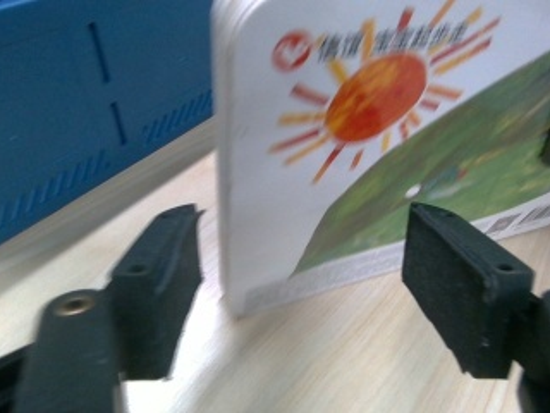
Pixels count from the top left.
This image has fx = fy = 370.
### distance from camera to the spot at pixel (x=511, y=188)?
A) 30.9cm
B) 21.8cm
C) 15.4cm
C)

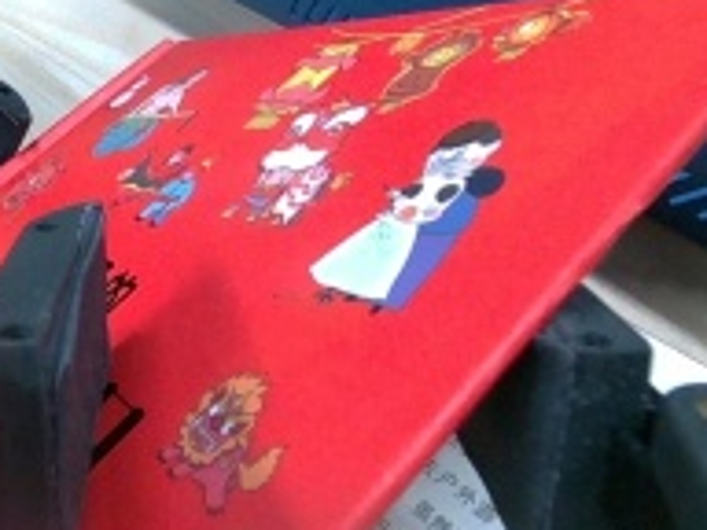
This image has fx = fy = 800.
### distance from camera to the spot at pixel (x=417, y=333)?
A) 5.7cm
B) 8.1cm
B)

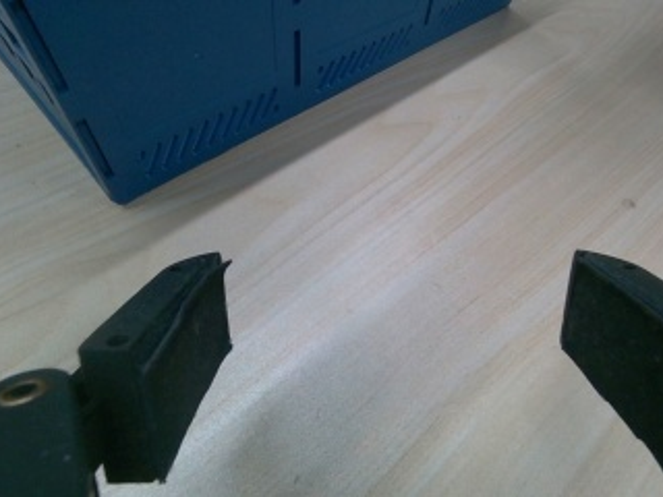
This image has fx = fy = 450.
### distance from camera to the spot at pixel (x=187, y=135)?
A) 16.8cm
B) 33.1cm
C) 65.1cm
A)

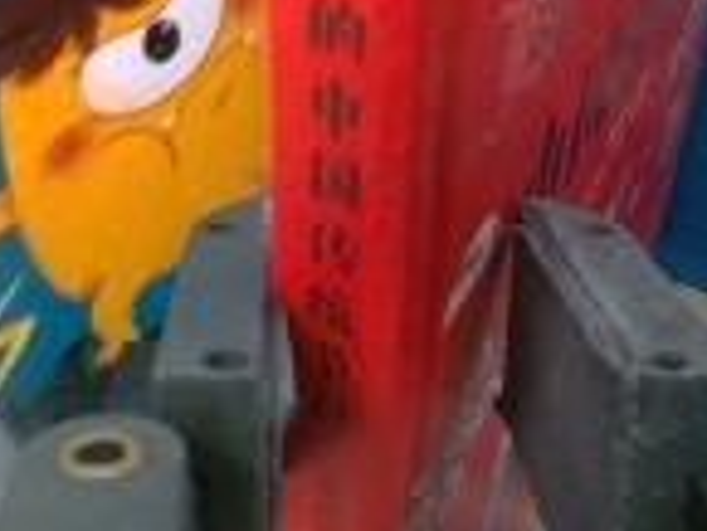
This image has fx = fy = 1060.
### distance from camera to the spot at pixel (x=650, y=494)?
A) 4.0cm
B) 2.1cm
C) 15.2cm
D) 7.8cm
D)

